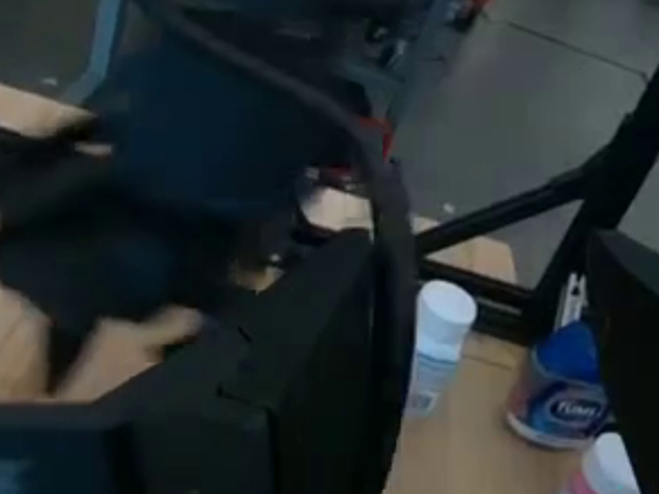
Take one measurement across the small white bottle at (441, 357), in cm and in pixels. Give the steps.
Actual size: about 8.4 cm
Edges: (436, 405), (450, 283)
Size in pixels = sqrt((450 - 436)^2 + (405 - 283)^2) = 123 px
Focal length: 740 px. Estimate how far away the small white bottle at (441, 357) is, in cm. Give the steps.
Depth = focal length * actual size / size in pixels = 740 * 8.4 / 123 = 50.5 cm
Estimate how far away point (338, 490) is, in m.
0.08
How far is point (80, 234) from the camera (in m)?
0.25
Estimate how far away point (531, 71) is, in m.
4.36
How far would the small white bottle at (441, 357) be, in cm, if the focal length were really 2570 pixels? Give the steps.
Depth = focal length * actual size / size in pixels = 2570 * 8.4 / 123 = 175.5 cm
